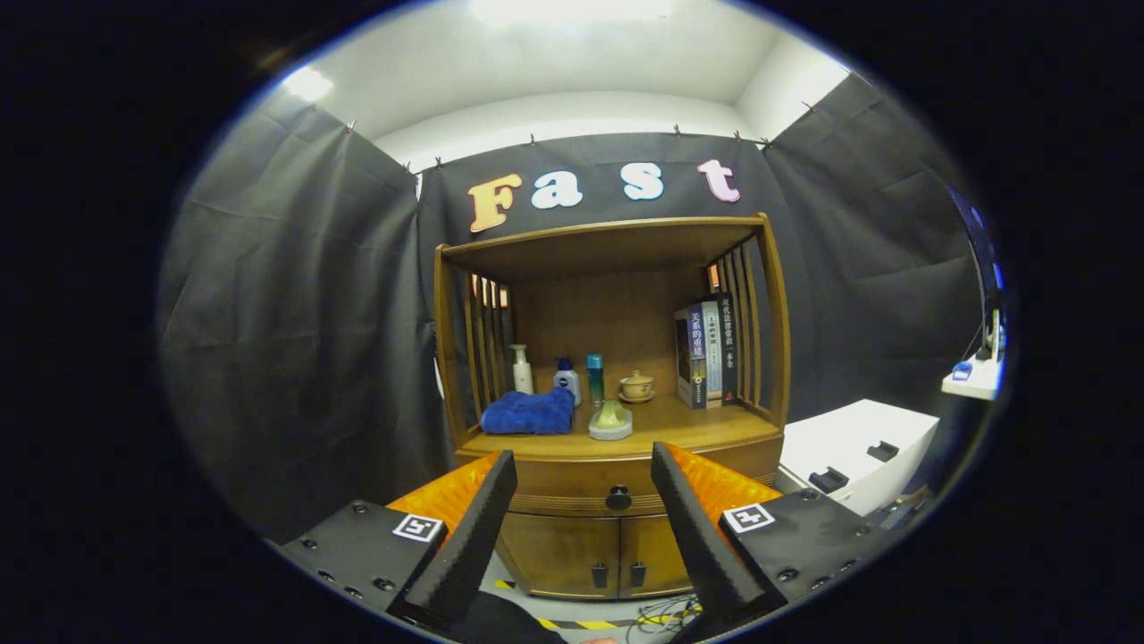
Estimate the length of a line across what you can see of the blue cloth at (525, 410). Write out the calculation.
True span ≈ 17.4 cm
Endpoints: (485, 410), (573, 410)
Span in the image = 573 − 485 = 88 px
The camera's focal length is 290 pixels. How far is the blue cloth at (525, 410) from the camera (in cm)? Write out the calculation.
Depth = focal length × true span / span in the image = 290 × 17.4 / 88 = 57.3 cm
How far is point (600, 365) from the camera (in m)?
0.743
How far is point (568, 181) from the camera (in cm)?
137.2
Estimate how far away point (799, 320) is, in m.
1.163
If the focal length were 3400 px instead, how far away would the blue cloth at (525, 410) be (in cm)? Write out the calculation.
Depth = focal length × true span / span in the image = 3400 × 17.4 / 88 = 672.3 cm
